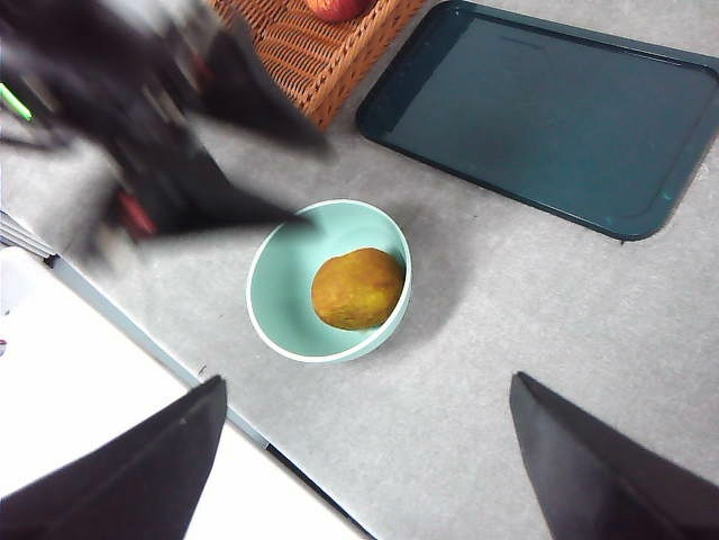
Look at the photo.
Along the gripper's forward direction, how far do the fingertips have left to the black tray near (539,113), in meters? Number only. 0.320
tool tip to the kiwi near (357,288), distance please
In meters, please. Number only. 0.221
With 0.5 m more along my pointing direction, would I still be short of the bowl near (275,295)? no
In the wrist camera's image, what's the vertical gap between the black tray near (539,113) and the gripper's pointing direction, in meters? Number only. Positive means up. 0.041
Determine whether the bowl near (275,295) is positioned to the right of the gripper in the frame. no
